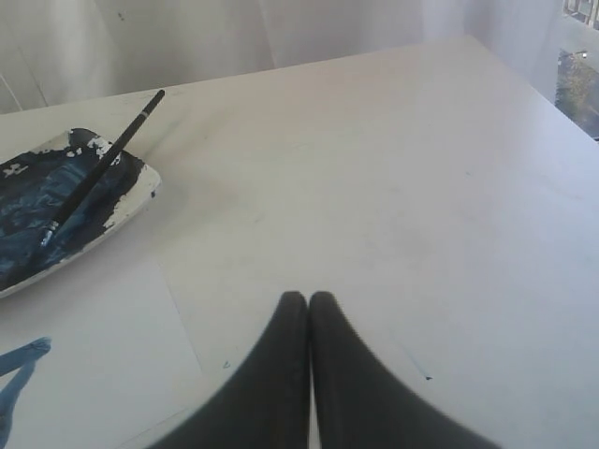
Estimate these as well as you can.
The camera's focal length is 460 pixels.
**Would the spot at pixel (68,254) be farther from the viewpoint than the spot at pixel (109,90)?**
No

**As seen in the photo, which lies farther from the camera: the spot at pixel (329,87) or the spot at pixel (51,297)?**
The spot at pixel (329,87)

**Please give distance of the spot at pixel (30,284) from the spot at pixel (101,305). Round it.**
6 cm

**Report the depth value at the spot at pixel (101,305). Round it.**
36 cm

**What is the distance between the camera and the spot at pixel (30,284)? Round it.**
36 cm

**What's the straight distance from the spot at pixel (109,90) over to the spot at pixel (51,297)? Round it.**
53 cm

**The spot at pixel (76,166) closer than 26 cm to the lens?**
No

